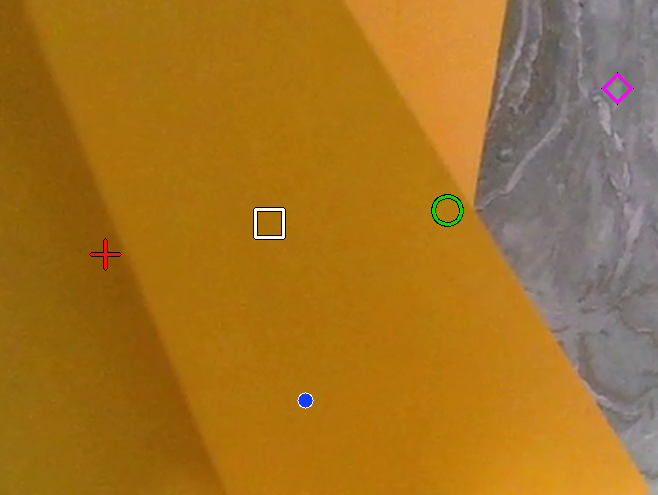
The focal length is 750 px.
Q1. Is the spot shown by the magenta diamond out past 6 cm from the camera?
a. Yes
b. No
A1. a. Yes

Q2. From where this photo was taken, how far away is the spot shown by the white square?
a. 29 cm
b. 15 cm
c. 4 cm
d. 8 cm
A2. d. 8 cm

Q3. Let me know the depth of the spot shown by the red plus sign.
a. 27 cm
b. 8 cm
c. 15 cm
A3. b. 8 cm

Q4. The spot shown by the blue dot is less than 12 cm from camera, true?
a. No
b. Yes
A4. b. Yes

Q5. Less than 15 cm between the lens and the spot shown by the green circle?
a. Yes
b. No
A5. a. Yes

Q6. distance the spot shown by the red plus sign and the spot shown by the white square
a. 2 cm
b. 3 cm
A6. a. 2 cm

